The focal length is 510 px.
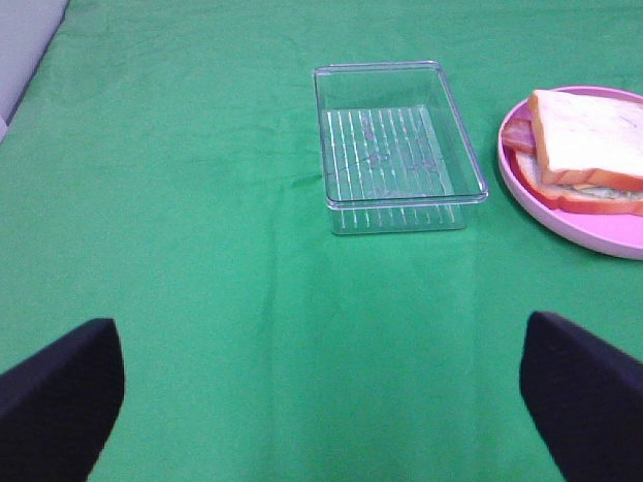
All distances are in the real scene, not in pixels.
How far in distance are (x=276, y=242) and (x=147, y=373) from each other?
0.476 ft

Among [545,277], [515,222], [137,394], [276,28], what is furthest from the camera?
[276,28]

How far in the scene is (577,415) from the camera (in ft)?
0.333

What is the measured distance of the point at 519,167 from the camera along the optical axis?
469 millimetres

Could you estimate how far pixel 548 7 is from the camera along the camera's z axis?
68.5 centimetres

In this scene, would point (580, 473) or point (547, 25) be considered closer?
point (580, 473)

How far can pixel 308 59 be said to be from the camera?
2.006ft

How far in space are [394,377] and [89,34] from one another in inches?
22.36

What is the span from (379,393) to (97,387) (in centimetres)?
28.0

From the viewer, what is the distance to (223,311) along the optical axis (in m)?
0.402

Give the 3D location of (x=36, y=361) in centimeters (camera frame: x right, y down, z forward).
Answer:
(-5.2, 2.2, 9.5)

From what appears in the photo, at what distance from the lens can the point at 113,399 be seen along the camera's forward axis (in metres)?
0.117

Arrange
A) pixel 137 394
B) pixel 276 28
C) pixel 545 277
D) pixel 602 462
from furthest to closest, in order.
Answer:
pixel 276 28, pixel 545 277, pixel 137 394, pixel 602 462

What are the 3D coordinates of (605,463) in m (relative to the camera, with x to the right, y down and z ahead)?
(0.051, 0.040, 0.093)

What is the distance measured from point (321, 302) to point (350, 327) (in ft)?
0.101

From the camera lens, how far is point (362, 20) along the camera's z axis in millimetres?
664

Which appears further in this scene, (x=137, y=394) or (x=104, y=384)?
(x=137, y=394)

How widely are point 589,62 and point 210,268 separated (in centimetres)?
51.2

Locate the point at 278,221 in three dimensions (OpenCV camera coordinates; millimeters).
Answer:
(-39, -18, 458)

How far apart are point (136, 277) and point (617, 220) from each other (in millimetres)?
416

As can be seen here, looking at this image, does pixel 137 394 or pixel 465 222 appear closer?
pixel 137 394

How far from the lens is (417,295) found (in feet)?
1.350

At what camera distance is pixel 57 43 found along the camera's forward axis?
627 millimetres
